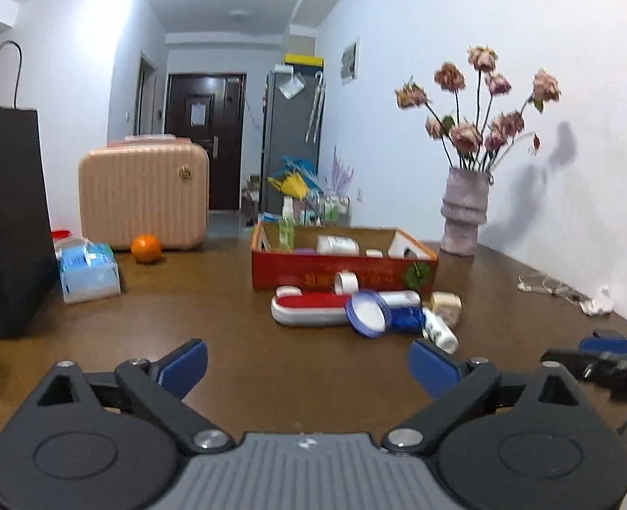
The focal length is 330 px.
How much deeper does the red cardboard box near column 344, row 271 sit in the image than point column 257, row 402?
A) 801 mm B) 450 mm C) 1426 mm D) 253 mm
D)
